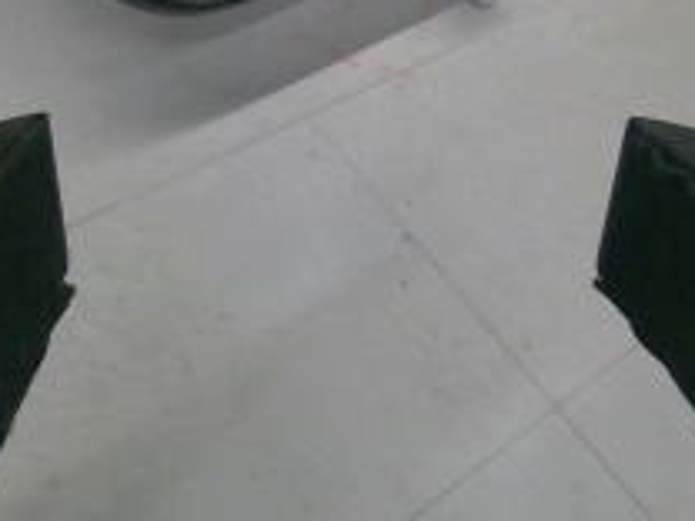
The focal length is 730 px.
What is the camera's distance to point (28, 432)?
0.453 ft

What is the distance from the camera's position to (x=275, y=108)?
0.615ft

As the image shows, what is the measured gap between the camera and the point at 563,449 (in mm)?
155

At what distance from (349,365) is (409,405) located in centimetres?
1.5

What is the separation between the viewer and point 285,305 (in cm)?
16.0

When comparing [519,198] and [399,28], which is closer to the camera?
[519,198]

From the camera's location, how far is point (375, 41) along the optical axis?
206 millimetres

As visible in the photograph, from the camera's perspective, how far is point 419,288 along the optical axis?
0.168m

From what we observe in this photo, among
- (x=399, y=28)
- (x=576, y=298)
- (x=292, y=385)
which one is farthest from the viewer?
(x=399, y=28)

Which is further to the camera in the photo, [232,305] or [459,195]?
[459,195]

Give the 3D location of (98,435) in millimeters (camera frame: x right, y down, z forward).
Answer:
(-49, 34, 140)

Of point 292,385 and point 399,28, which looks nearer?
point 292,385

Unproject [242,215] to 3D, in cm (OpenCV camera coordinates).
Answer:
(-2.5, -1.1, 17.0)

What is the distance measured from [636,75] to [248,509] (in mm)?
163

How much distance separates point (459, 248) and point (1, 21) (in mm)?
137

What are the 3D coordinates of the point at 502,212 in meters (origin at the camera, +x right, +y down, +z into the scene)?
(0.038, -0.012, 0.183)

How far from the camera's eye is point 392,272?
0.169 meters

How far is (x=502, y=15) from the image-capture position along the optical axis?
219 mm

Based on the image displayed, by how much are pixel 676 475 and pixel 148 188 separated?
0.131 m

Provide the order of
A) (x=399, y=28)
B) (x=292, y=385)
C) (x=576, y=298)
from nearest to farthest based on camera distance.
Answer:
(x=292, y=385)
(x=576, y=298)
(x=399, y=28)

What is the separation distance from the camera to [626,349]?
0.557 feet

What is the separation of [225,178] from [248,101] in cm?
2.6

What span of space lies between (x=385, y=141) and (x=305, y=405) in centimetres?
7.4
